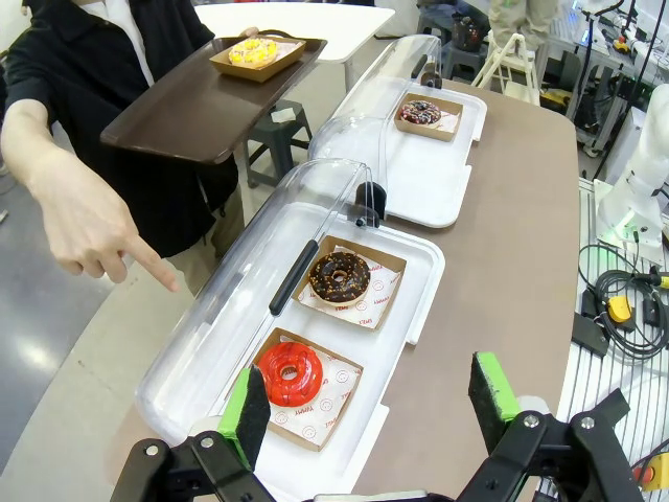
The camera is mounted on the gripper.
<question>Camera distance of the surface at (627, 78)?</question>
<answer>1864 mm</answer>
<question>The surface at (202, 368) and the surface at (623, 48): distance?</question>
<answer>3357 mm</answer>
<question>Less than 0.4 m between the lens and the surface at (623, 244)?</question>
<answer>nope</answer>
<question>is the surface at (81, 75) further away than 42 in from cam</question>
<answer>nope</answer>
